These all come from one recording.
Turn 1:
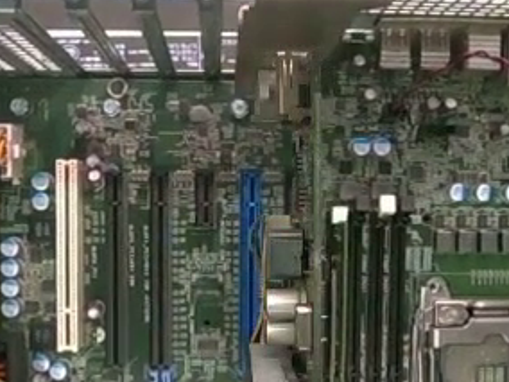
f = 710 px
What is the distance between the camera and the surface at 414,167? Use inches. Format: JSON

{"value_in": 13}

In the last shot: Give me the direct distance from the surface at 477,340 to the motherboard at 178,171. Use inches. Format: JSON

{"value_in": 6}

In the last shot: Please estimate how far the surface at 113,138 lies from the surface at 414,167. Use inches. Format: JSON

{"value_in": 5}

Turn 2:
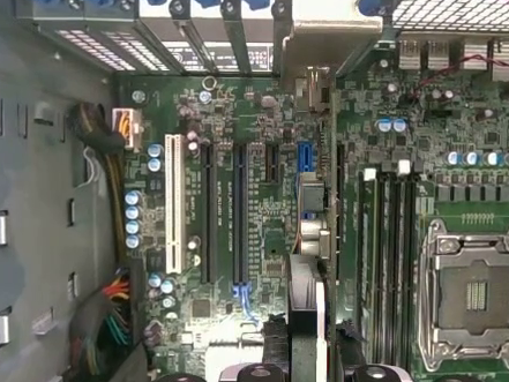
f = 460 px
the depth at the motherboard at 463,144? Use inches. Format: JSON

{"value_in": 11}

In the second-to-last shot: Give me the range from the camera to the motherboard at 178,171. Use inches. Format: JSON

{"value_in": 13}

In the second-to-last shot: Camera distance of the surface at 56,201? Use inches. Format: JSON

{"value_in": 13}

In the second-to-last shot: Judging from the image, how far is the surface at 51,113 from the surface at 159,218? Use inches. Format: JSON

{"value_in": 3}

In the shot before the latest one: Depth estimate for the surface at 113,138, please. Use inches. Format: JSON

{"value_in": 13}

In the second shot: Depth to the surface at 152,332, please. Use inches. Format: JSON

{"value_in": 12}

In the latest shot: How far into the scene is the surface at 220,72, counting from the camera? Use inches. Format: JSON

{"value_in": 11}

